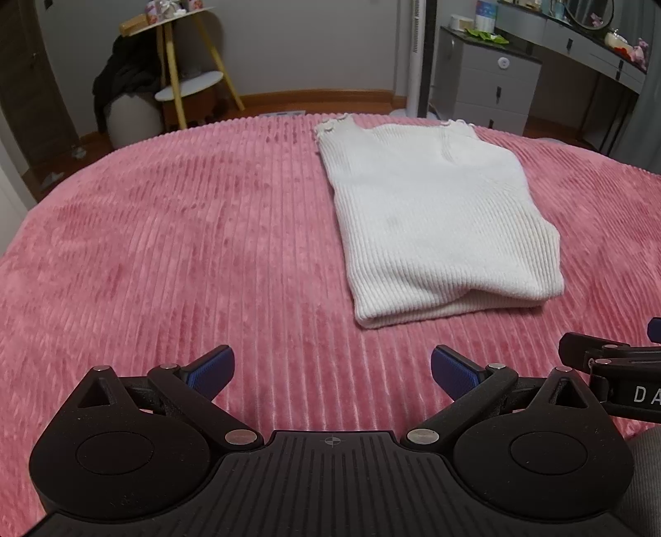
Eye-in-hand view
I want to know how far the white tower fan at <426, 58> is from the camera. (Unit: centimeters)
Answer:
115.1 cm
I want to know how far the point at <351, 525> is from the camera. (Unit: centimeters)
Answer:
4.0 cm
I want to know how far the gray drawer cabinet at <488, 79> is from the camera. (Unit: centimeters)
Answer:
103.6 cm
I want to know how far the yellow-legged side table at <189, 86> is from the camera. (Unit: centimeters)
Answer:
128.6 cm
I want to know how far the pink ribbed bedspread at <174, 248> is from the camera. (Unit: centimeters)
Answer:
31.4 cm
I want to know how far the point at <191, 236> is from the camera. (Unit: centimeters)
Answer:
32.2 cm
